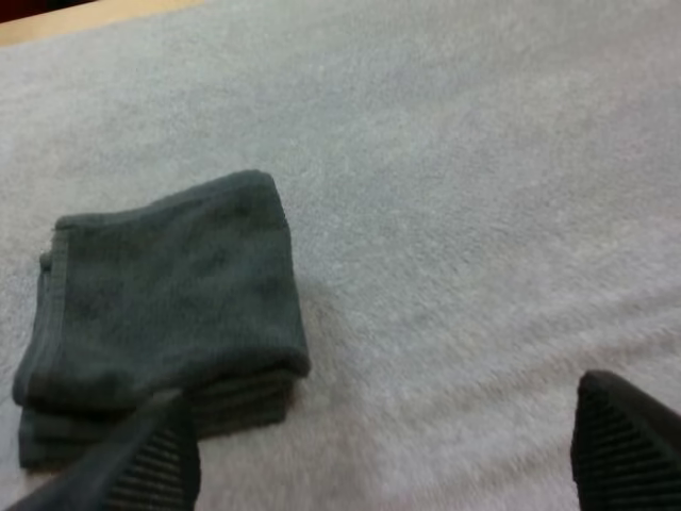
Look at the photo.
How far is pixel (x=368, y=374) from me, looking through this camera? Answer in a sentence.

In this image, the depth of pixel (x=368, y=374) is roughly 390 millimeters.

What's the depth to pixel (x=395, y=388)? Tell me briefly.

The camera's distance to pixel (x=395, y=388) comes out to 383 millimeters.

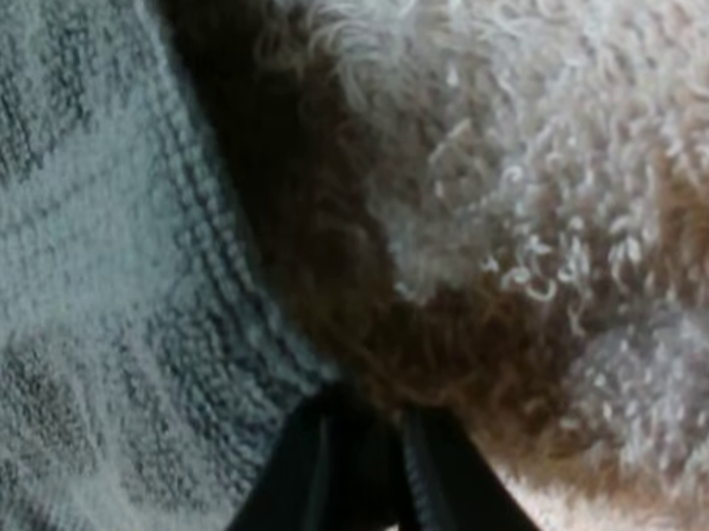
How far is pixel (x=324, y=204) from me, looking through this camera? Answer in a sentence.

In this image, the depth of pixel (x=324, y=204) is roughly 123 millimeters.

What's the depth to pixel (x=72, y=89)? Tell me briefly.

The camera's distance to pixel (x=72, y=89) comes out to 131 millimeters.

